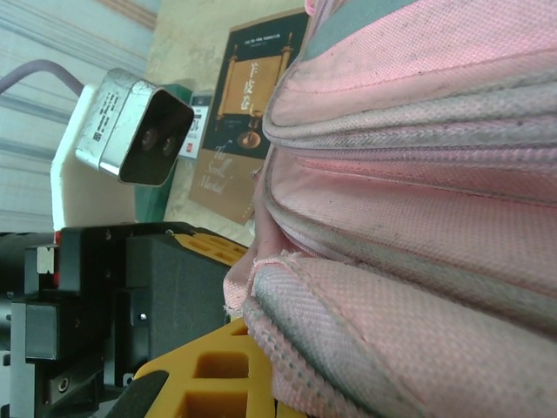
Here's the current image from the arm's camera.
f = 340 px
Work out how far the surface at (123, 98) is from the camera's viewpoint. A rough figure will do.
~12 centimetres
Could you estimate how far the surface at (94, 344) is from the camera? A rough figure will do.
~11 centimetres
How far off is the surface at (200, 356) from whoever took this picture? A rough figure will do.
~7 centimetres
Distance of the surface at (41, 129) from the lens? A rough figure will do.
~55 centimetres
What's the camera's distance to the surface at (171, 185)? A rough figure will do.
~48 centimetres
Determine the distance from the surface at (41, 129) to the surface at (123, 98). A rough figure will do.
~56 centimetres
